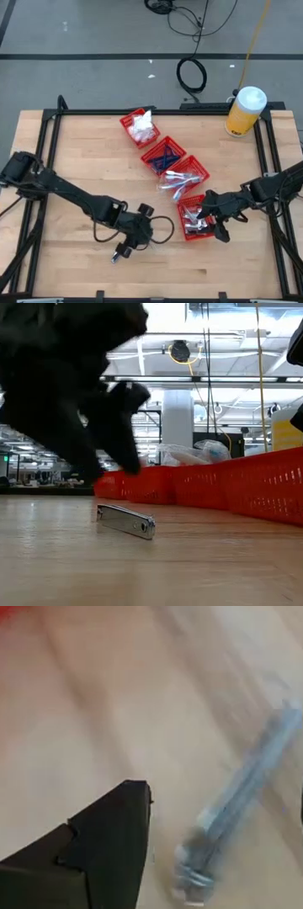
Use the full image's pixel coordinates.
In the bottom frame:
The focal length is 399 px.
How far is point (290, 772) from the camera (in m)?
0.151
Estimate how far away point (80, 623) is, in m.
0.180
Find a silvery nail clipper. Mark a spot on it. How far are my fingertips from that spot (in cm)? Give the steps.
Where the fingertips would meet: pixel (224, 787), depth: about 11.0 cm
Silvery nail clipper: pixel (240, 794), depth: about 14.9 cm
Forward = object depth - fingertip depth = 14.9 - 11.0 = 3.9 cm
Right of the fingertips: about 1.0 cm
Down from the fingertips: about 1.0 cm
Total distance = sqrt(forward^2 + right^2 + down^2) = sqrt(3.9^2 + 1.0^2 + 1.0^2) = 4.1 cm
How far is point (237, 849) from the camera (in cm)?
14.6
